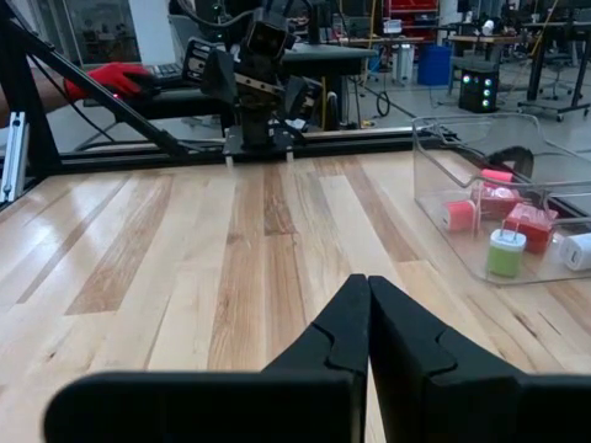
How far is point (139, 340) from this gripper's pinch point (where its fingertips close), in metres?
0.28

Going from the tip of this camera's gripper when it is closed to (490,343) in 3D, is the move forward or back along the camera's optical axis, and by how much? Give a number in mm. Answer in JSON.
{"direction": "forward", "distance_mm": 191}

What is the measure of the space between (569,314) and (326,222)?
0.28 m

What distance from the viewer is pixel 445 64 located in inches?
196.38

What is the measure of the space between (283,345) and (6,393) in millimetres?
195

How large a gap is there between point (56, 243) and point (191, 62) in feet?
0.91

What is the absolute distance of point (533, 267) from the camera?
0.38 m

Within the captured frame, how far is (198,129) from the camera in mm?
974

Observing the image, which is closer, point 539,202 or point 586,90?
point 539,202

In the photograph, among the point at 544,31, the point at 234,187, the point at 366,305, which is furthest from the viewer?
the point at 544,31

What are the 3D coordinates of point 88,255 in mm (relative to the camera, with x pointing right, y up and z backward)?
(-229, -38, -464)

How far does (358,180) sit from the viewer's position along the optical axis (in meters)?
0.63

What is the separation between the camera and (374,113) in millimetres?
4471

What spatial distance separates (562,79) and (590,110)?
76.9cm

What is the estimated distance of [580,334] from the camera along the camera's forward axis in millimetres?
299

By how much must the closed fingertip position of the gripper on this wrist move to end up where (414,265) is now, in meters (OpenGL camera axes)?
(0.103, -0.026, -0.297)

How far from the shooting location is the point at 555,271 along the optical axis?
1.220 ft

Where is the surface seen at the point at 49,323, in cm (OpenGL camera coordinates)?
(-21.0, -8.7, -36.1)

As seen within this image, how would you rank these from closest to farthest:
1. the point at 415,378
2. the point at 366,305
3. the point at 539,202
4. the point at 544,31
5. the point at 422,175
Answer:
the point at 415,378, the point at 366,305, the point at 539,202, the point at 422,175, the point at 544,31

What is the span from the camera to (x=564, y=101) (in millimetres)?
4604

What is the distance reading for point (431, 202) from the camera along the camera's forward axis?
1.647 feet

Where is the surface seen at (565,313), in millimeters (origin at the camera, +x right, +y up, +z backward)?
(230, -78, -320)

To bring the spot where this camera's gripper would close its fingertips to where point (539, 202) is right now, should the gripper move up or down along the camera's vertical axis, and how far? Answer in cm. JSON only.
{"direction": "up", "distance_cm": 3.7}

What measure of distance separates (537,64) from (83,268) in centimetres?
546.0

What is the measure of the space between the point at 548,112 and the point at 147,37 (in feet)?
15.44

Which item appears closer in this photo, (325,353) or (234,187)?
(325,353)
